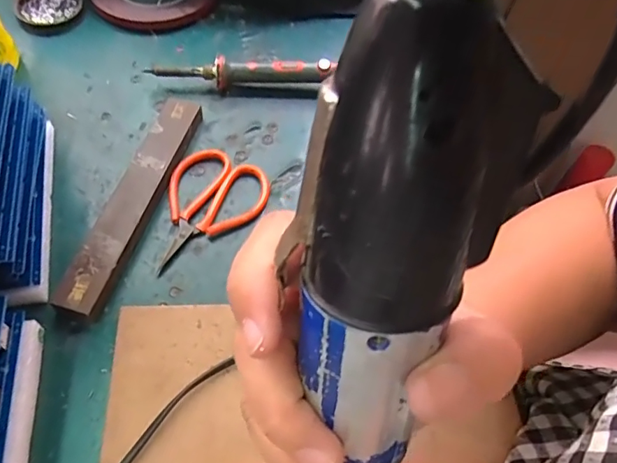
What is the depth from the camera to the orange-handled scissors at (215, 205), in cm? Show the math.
Edge pixels: (158, 268), (267, 202)
Actual span across the line of sight ≈ 9.9 cm
Span in the image = √((267 − 158)² + (268 − 202)²) = 127 px
Focal length ≈ 490 px
Depth = focal length × actual span ÷ span in the image = 490 × 9.9 ÷ 127 = 38.2 cm
